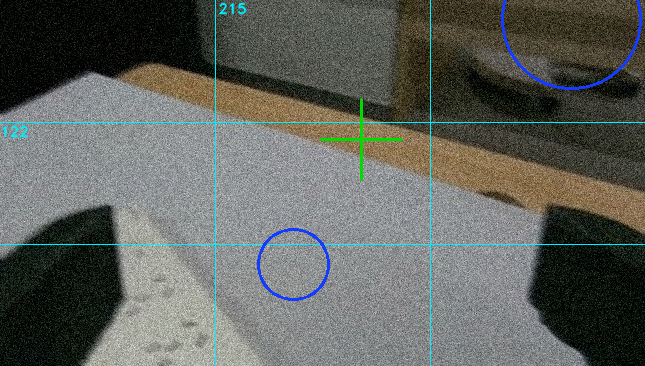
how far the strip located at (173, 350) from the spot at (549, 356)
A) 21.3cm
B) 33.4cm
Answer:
A)
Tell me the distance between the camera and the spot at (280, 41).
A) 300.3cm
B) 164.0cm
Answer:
B)
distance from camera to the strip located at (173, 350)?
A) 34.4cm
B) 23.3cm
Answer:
B)
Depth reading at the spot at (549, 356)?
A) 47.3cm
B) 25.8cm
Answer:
B)
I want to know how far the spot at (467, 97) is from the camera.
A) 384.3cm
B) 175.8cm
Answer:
B)
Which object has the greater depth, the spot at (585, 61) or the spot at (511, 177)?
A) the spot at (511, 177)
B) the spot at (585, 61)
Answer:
B)
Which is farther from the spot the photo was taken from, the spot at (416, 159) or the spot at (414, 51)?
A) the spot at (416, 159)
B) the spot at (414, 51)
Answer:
B)
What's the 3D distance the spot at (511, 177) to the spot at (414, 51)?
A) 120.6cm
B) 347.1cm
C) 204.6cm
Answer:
A)
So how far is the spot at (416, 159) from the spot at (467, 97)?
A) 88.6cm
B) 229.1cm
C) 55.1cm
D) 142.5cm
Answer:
D)
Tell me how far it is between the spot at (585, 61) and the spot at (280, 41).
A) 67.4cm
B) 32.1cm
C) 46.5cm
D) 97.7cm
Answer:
D)
